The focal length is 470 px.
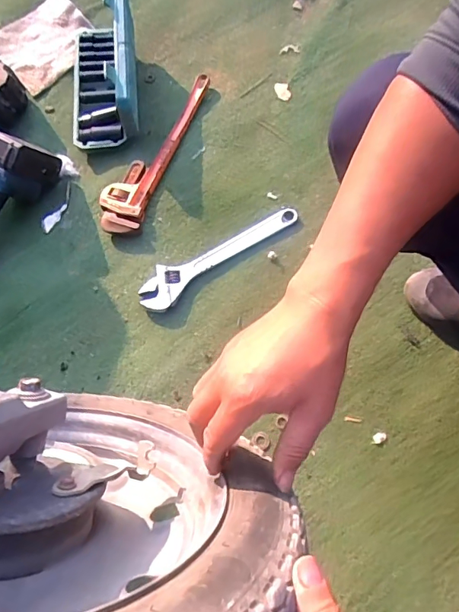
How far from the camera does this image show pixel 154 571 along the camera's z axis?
34.9 cm

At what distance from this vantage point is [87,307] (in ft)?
2.53

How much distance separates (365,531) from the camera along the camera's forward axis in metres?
0.62

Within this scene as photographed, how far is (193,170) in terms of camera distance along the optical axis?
0.84 meters

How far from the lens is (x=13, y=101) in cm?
88.8

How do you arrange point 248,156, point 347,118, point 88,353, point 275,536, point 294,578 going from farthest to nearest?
point 248,156
point 88,353
point 347,118
point 275,536
point 294,578

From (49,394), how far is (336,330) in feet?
0.74

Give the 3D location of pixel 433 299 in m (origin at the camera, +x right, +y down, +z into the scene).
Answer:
(0.295, -0.009, 0.685)

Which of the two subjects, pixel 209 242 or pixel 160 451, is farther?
pixel 209 242

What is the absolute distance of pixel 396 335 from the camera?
702mm

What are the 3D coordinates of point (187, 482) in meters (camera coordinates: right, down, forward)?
(-0.039, 0.163, 0.442)

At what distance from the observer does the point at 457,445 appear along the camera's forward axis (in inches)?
25.43

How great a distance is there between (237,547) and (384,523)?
1.330 ft

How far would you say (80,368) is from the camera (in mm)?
737

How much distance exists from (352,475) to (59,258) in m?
0.57

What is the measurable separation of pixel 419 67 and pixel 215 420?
0.30 meters

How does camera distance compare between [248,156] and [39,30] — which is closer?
[248,156]

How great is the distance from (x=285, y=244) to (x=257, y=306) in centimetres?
11.4

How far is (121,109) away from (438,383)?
0.68 m

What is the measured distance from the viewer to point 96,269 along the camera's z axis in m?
0.79

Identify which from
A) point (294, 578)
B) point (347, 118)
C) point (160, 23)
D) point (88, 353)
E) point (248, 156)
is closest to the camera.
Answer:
point (294, 578)

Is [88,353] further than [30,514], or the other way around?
[88,353]

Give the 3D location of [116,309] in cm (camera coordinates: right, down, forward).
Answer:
(-18.3, 0.5, 76.7)
